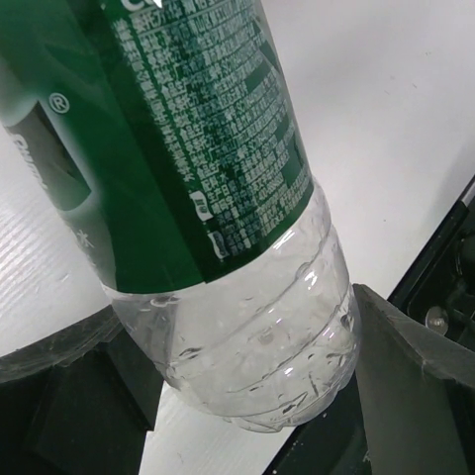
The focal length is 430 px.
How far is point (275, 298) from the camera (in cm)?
9.0
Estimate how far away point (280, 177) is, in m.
0.081
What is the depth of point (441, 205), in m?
0.436
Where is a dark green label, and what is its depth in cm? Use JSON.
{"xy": [134, 88], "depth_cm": 6.5}
